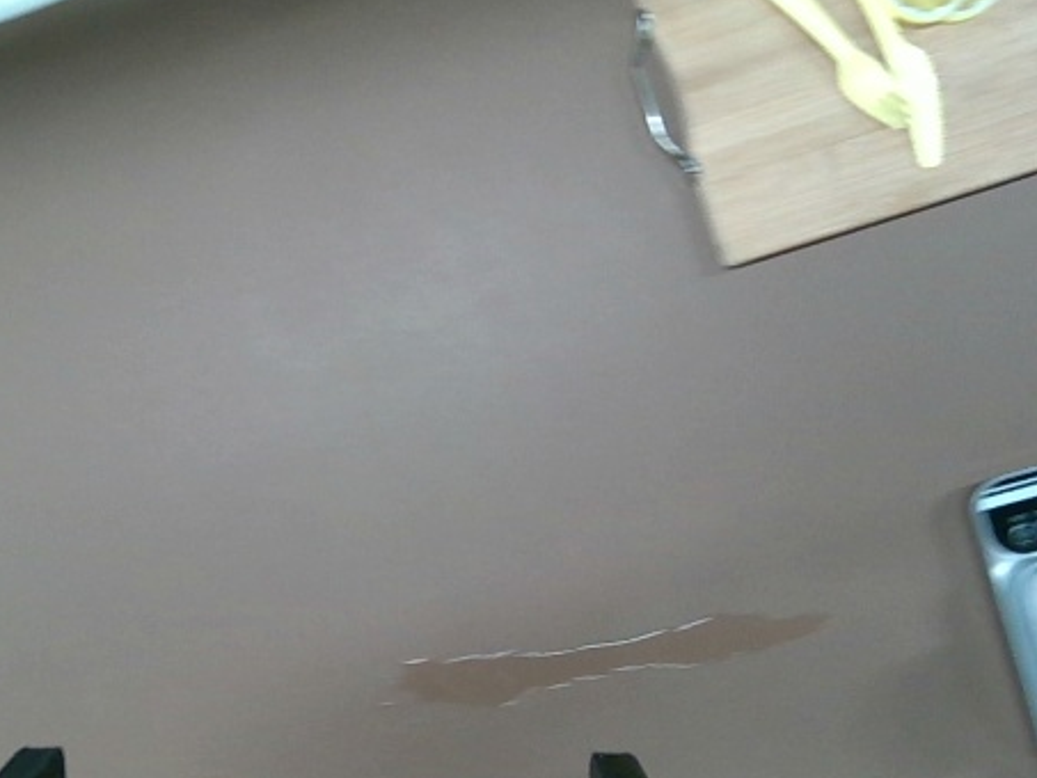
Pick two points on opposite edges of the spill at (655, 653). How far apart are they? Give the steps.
Physical size ~ 27.5 cm
Endpoints: (404, 690), (816, 630)
Size in the image = sqrt((816 - 404)**2 + (690 - 630)**2) = 416 px
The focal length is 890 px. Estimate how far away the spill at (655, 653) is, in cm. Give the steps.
Distance from the camera = focal length * physical size / size in the image = 890 * 27.5 / 416 = 58.8 cm
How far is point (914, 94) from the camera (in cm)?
55.0
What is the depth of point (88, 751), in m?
0.628
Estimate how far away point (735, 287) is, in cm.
57.8
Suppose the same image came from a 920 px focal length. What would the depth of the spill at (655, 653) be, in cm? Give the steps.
Distance from the camera = focal length * physical size / size in the image = 920 * 27.5 / 416 = 60.8 cm
